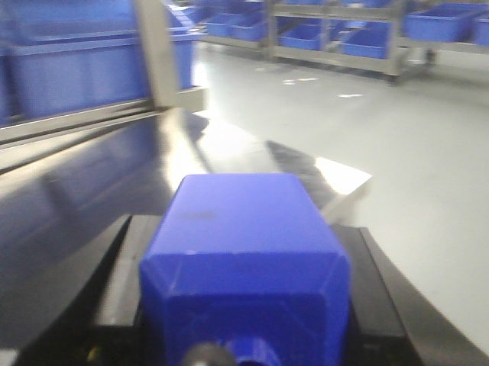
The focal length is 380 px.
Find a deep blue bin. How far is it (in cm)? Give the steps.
Position in the image: (245, 267)
Endpoints: (140, 269), (349, 269)
Span in the image = 349 - 140 = 209 px
Actual span ≈ 4.1 cm
Depth = focal length × actual span / span in the image = 380 × 4.1 / 209 = 7.5 cm
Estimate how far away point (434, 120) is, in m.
2.414
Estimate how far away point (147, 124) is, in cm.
93.3
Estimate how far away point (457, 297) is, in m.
1.250
